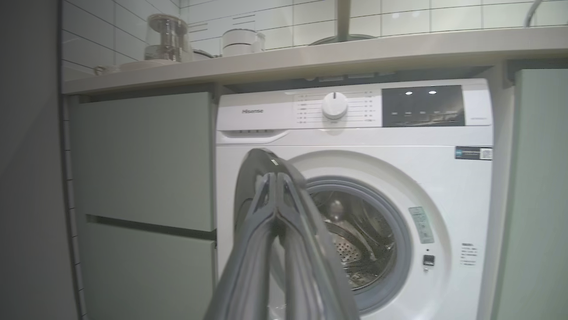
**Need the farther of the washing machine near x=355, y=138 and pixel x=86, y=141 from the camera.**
pixel x=86, y=141

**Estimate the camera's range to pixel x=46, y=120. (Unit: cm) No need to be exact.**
65

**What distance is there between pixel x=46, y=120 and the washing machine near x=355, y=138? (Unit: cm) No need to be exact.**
92

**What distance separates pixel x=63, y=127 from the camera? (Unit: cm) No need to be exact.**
68

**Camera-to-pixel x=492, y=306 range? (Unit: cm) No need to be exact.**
41

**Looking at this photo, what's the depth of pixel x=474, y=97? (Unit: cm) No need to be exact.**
41

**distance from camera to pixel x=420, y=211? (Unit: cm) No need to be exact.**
44

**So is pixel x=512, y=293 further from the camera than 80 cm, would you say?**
no

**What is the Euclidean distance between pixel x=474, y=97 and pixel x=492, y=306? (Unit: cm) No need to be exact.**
42

